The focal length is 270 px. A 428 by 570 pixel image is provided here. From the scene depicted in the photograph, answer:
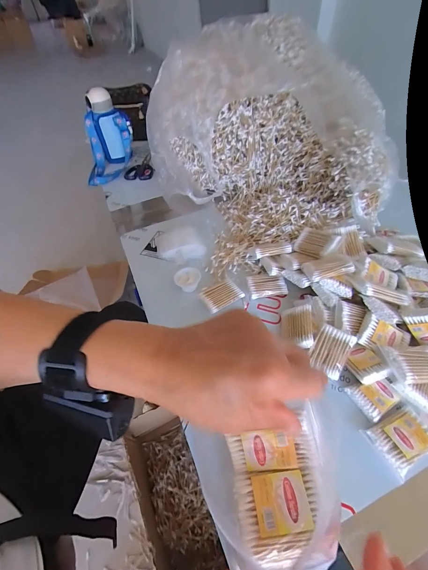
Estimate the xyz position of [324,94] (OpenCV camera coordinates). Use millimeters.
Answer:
(265, -456, 653)

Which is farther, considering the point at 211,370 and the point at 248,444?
the point at 248,444

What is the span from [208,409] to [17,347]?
138 millimetres

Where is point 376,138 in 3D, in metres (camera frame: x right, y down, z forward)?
(0.314, -0.283, 0.526)

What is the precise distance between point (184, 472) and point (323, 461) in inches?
17.63

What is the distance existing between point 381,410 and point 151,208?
2.269 feet

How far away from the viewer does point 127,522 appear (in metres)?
0.682

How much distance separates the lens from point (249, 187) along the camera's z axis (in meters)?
0.719

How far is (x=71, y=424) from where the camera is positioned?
14.36 inches

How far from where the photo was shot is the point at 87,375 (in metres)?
0.186

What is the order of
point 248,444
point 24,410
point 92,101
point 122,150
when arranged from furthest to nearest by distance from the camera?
point 122,150 → point 92,101 → point 24,410 → point 248,444

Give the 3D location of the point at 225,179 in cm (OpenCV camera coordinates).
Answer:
(2.8, -27.3, 70.1)

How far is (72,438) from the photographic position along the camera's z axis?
1.198 ft

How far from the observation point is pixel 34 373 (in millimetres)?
195

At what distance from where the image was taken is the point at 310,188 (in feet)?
2.180

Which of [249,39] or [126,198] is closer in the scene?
[249,39]

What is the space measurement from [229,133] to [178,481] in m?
0.867

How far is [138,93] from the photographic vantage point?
0.913 metres

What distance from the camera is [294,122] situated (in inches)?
26.41

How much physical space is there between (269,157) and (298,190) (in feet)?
0.362

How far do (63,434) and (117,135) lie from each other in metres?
0.870

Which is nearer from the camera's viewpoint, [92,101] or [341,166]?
[341,166]

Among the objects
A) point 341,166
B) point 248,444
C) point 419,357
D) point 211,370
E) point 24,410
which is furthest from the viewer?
point 341,166
